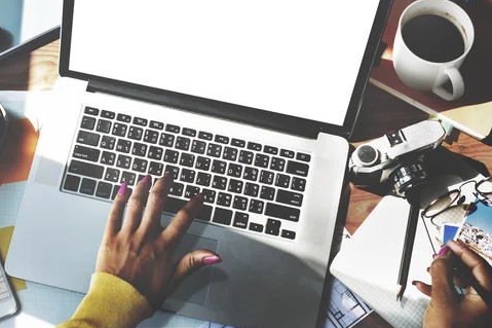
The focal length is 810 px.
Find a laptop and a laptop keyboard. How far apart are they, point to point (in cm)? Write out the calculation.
Laptop: at (205, 105), depth ≈ 91.0 cm
Laptop keyboard: at (193, 170), depth ≈ 90.6 cm
Gap across the image ≈ 7.4 cm
Depth gap = 91.0 - 90.6 = 0.4 cm
Distance = √(gap across the image² + depth gap²) = √(7.4² + 0.4²) = 7.4 cm
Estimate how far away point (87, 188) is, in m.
0.910
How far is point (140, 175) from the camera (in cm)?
90.8
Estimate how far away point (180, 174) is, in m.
0.906
